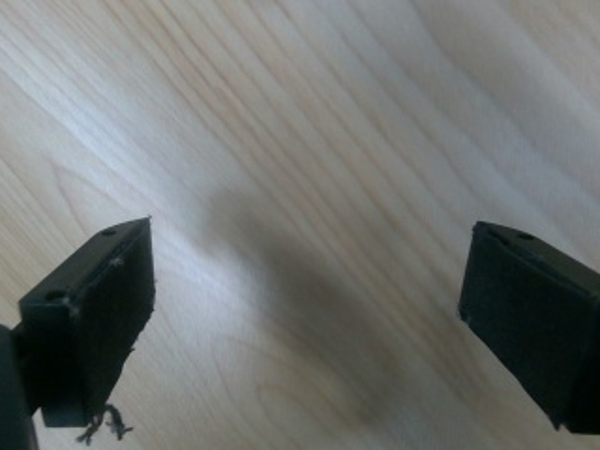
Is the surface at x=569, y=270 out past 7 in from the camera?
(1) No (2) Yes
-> 1
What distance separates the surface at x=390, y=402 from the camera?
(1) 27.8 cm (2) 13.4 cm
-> 2
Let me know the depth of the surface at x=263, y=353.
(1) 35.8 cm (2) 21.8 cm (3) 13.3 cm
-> 3
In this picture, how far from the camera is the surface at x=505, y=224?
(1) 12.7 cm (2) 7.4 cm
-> 1
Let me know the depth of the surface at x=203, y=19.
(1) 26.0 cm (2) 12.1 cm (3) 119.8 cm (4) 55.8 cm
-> 2
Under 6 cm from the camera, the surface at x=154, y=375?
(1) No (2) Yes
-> 1
